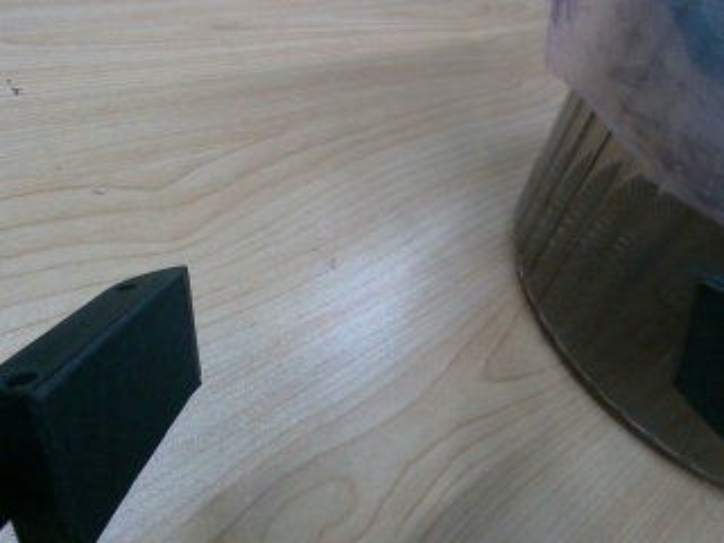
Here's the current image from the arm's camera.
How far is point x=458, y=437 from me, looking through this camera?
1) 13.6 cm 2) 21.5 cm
1)
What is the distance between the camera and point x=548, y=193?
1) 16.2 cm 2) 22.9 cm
1)
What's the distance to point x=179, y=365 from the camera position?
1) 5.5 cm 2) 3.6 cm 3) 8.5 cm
3)
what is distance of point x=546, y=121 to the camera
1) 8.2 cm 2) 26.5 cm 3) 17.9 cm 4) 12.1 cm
2)
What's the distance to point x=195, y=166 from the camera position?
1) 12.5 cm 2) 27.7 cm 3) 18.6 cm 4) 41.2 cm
3)
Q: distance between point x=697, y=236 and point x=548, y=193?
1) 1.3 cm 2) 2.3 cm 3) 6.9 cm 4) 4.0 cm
3)
